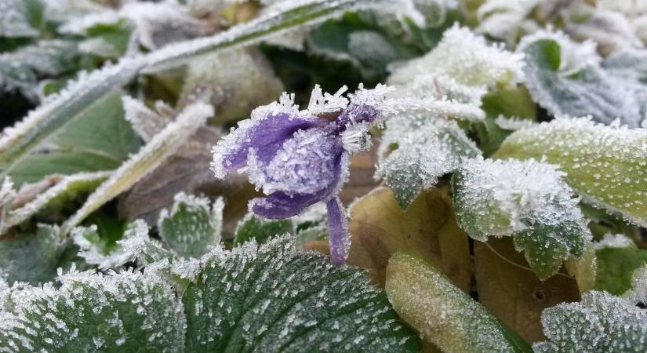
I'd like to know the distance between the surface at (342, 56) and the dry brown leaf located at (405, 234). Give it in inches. 2
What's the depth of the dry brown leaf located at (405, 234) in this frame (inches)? 4
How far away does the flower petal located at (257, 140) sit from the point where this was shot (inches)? 4
